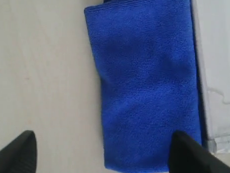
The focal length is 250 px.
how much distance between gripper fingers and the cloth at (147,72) 9.4 centimetres
